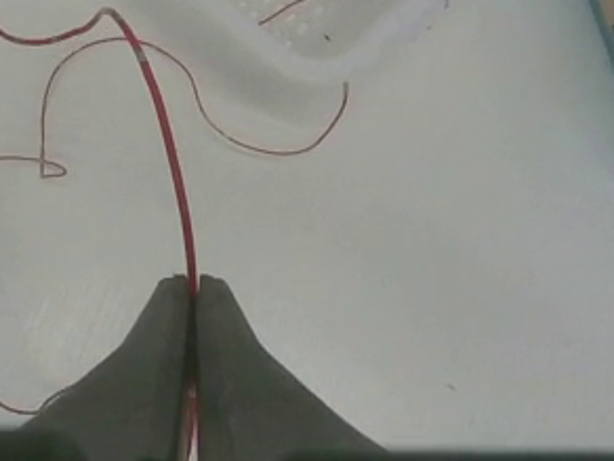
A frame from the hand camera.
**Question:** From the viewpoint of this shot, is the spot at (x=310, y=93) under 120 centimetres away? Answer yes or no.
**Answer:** yes

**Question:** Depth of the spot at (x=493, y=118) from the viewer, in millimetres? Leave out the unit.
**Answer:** 531

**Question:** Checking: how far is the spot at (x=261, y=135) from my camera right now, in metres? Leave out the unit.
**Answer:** 0.502

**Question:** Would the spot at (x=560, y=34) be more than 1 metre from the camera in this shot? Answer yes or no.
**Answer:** no

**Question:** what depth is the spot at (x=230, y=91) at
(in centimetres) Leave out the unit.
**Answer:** 50.3

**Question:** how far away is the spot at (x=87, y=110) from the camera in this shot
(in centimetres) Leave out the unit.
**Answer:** 48.4

